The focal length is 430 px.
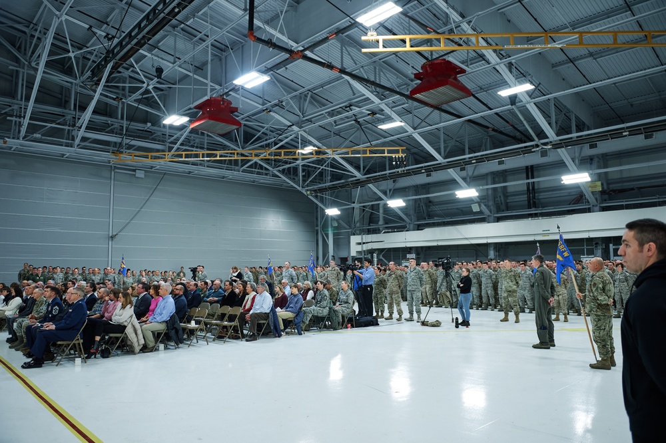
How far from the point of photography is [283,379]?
581 centimetres

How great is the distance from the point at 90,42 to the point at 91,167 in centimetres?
649

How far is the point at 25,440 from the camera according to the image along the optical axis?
382 centimetres

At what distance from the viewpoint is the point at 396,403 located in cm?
469

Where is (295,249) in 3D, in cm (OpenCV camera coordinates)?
(-235, 173, 2673)

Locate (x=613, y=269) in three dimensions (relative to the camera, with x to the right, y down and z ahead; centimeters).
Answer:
(850, 147, 1298)

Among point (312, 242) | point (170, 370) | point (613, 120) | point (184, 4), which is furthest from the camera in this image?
point (312, 242)

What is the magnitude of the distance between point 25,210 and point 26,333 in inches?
499

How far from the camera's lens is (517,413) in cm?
433

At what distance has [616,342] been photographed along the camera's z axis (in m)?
8.51

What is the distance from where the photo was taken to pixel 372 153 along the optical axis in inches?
882

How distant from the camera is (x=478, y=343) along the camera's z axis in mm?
8508

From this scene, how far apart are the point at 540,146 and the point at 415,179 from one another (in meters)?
8.65

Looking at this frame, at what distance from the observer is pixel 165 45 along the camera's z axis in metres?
16.1

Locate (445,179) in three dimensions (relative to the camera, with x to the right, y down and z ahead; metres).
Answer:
(6.02, -2.23, 22.92)

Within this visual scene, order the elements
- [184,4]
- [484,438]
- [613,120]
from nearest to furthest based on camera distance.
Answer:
1. [484,438]
2. [184,4]
3. [613,120]

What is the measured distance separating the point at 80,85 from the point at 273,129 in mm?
8528

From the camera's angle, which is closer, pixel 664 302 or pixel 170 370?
pixel 664 302

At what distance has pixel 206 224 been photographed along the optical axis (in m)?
23.0

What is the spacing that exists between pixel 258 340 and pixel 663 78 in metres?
16.4

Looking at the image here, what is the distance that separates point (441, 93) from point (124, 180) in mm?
16477

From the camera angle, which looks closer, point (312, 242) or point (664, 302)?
point (664, 302)
